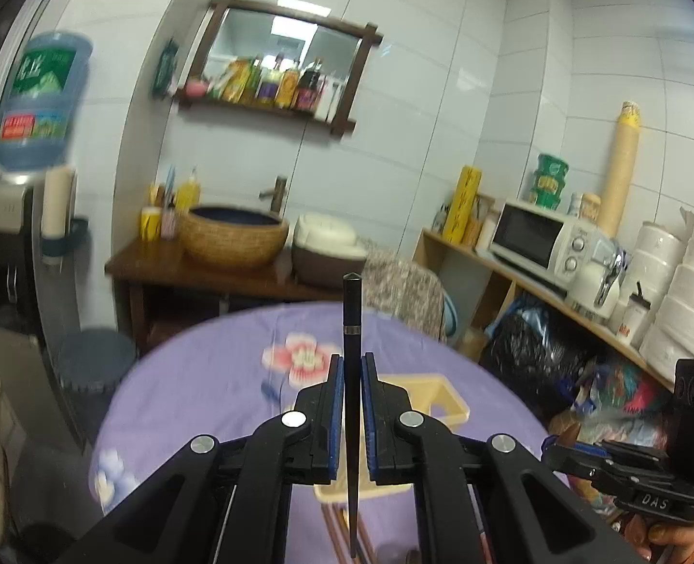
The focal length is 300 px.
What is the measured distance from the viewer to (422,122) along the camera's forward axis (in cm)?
123.6

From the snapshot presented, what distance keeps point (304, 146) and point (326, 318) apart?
80.2 cm

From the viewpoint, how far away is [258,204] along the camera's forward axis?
1.18m

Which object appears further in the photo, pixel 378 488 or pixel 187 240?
pixel 187 240

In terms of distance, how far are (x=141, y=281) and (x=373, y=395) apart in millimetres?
892

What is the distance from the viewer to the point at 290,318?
2.106ft

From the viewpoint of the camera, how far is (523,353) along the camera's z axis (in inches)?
30.43

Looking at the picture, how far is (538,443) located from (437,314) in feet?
2.24

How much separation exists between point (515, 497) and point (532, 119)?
148.5 centimetres

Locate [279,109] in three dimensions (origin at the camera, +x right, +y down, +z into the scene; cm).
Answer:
(-25.8, -65.5, 97.0)

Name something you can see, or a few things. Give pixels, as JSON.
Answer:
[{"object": "chopstick", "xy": [352, 350]}]

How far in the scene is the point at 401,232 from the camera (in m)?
1.44

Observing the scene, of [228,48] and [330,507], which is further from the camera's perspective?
[228,48]

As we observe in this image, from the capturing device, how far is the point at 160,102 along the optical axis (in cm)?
77.3

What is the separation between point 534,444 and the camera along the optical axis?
0.42 metres

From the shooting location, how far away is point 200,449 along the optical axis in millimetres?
62

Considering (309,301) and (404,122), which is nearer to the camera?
(309,301)

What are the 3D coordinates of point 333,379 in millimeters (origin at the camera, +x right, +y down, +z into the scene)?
(-5, 34, 98)
